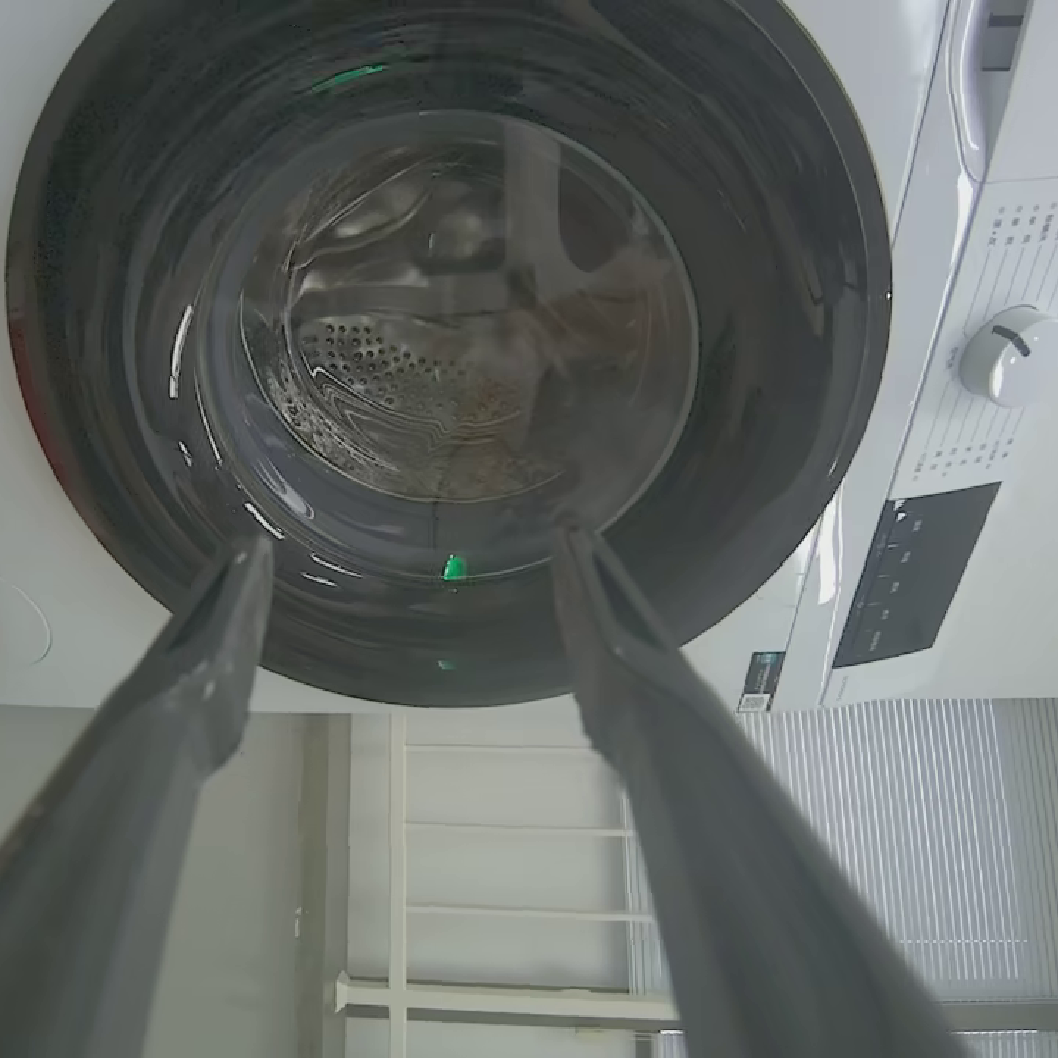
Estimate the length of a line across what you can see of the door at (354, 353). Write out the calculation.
Actual size ≈ 49.5 cm
Opposite edges: (13, 353), (883, 353)
Apparent size = 883 − 13 = 870 px
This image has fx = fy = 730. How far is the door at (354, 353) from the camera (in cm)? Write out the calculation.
Depth = focal length × actual size / apparent size = 730 × 49.5 / 870 = 41.5 cm
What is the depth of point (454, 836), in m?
2.04
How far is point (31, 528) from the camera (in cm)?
54.3
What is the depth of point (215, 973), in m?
1.26
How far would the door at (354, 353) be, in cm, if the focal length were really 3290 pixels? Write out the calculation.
Depth = focal length × actual size / apparent size = 3290 × 49.5 / 870 = 187.2 cm
